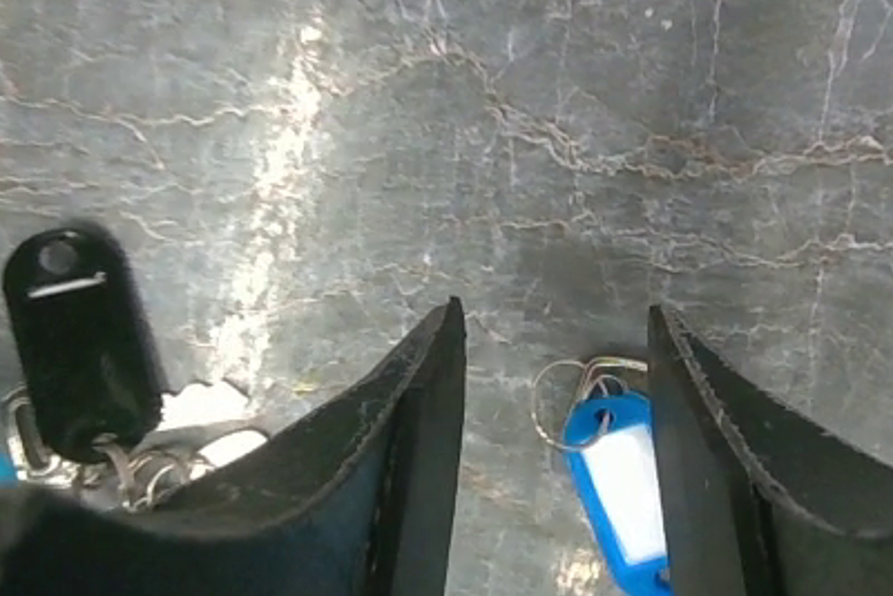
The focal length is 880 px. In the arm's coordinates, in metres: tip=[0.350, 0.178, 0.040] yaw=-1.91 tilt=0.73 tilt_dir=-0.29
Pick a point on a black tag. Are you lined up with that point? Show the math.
Black tag: at (68, 282)
Going straight down, the gripper lands at: (563, 291)
Error right in the picture ≈ -0.100 m
Error up in the picture ≈ 0.003 m
Picture right, in the arm's axes = (cos(yaw), sin(yaw)) = (cos(-1.91), sin(-1.91)) = (-0.333, -0.943)
Picture up, in the arm's axes = (-sin(yaw), cos(yaw)) = (0.943, -0.333)
Move = error right × picture right + error up × picture up = -0.100 × (-0.333, -0.943) + 0.003 × (0.943, -0.333) = (0.036, 0.093) m
Goal = tip + move = (0.350, 0.178) + (0.036, 0.093) = (0.386, 0.271) m
Distance to move = √(0.036² + 0.093²) = 0.100 m
Lined up (within 0.02 m)? 0.100 ≥ 0.02, so no
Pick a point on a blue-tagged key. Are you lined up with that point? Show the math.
Blue-tagged key: at (612, 472)
Going straight down, the gripper lands at: (563, 291)
Error right in the picture ≈ 0.009 m
Error up in the picture ≈ -0.038 m
Picture right, in the arm's axes = (cos(yaw), sin(yaw)) = (cos(-1.91), sin(-1.91)) = (-0.333, -0.943)
Picture up, in the arm's axes = (-sin(yaw), cos(yaw)) = (0.943, -0.333)
Move = error right × picture right + error up × picture up = 0.009 × (-0.333, -0.943) + (-0.038) × (0.943, -0.333) = (-0.039, 0.004) m
Goal = tip + move = (0.350, 0.178) + (-0.039, 0.004) = (0.311, 0.182) m
Distance to move = √((-0.039)² + 0.004²) = 0.039 m
Lined up (within 0.02 m)? 0.039 ≥ 0.02, so no
